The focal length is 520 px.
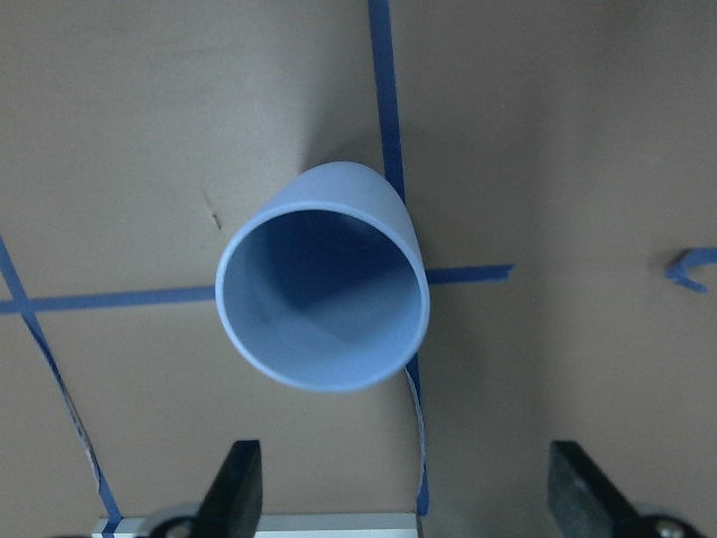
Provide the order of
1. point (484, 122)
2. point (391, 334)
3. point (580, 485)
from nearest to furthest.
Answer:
point (580, 485), point (391, 334), point (484, 122)

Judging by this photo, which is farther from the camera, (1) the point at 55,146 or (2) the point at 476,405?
(2) the point at 476,405

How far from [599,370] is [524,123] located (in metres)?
0.152

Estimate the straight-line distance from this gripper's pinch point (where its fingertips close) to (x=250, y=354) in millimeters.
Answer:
66

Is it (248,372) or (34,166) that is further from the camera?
(248,372)

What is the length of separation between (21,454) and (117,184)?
232 mm

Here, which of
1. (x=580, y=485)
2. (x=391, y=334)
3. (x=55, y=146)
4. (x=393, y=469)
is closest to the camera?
(x=580, y=485)

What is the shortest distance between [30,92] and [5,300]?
131mm

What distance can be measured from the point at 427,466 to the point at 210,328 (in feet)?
0.553

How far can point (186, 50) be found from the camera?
0.789 ft

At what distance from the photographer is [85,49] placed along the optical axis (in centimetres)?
24.4

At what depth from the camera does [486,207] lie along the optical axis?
0.264m

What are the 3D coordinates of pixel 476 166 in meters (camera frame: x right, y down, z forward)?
(0.056, -0.051, 0.255)

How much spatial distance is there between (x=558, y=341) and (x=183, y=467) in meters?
0.265

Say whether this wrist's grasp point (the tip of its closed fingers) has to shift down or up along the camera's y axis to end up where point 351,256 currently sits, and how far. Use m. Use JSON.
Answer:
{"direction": "up", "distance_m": 0.065}

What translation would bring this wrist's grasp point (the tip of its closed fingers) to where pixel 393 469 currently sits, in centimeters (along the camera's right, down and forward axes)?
(0.9, 7.5, 18.8)

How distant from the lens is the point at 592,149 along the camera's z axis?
0.247 meters

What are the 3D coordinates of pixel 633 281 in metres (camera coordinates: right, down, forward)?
(0.144, 0.006, 0.275)

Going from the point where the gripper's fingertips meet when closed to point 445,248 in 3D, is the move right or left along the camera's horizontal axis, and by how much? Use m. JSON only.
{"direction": "right", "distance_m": 0.032}

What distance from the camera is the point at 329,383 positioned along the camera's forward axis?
195mm

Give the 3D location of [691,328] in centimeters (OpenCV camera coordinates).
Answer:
(18.2, 3.2, 28.5)

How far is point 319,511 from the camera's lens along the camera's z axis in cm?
37.3

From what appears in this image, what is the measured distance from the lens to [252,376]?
0.323m

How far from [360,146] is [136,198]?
0.404 ft

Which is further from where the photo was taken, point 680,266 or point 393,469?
point 393,469

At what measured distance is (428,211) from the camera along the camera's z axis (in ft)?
0.874

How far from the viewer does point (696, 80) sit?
0.754ft
